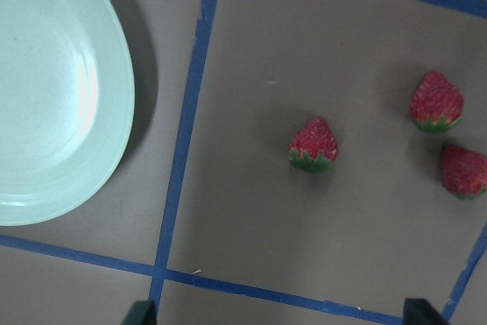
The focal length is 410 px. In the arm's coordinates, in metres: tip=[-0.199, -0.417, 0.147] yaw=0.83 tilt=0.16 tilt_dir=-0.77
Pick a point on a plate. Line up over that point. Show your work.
Plate: pixel (47, 83)
Going straight down, the gripper lands at: (269, 186)
Gap right in the picture ≈ -0.147 m
Gap up in the picture ≈ 0.077 m
Picture right, in the arm's axes = (cos(yaw), sin(yaw)) = (cos(0.83), sin(0.83)) = (0.675, 0.738)
Picture up, in the arm's axes = (-sin(yaw), cos(yaw)) = (-0.738, 0.675)
Move = gap right × picture right + gap up × picture up = -0.147 × (0.675, 0.738) + 0.077 × (-0.738, 0.675) = (-0.156, -0.057) m
Goal = tip + move = (-0.199, -0.417) + (-0.156, -0.057) = (-0.355, -0.474) m
Distance to move = √((-0.156)² + (-0.057)²) = 0.166 m
Already lined up (within 0.02 m)? 0.166 ≥ 0.02, so no
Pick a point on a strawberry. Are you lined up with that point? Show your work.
Strawberry: pixel (437, 102)
Going straight down, the gripper lands at: (269, 186)
Gap right in the picture ≈ 0.102 m
Gap up in the picture ≈ 0.062 m
Picture right, in the arm's axes = (cos(yaw), sin(yaw)) = (cos(0.83), sin(0.83)) = (0.675, 0.738)
Picture up, in the arm's axes = (-sin(yaw), cos(yaw)) = (-0.738, 0.675)
Move = gap right × picture right + gap up × picture up = 0.102 × (0.675, 0.738) + 0.062 × (-0.738, 0.675) = (0.023, 0.117) m
Goal = tip + move = (-0.199, -0.417) + (0.023, 0.117) = (-0.176, -0.300) m
Distance to move = √(0.023² + 0.117²) = 0.119 m
Lined up (within 0.02 m)? 0.119 ≥ 0.02, so no
